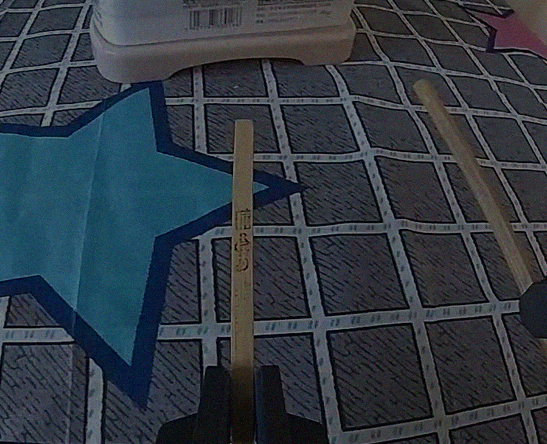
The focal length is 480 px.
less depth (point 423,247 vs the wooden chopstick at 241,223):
The wooden chopstick at 241,223
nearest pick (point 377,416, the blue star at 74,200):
Point 377,416
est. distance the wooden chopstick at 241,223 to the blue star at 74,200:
8.9 cm
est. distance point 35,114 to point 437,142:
21.0 cm
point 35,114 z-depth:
22.2 cm
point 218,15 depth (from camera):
23.2 cm
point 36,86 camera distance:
23.6 cm
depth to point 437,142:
24.1 cm
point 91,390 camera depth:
14.3 cm
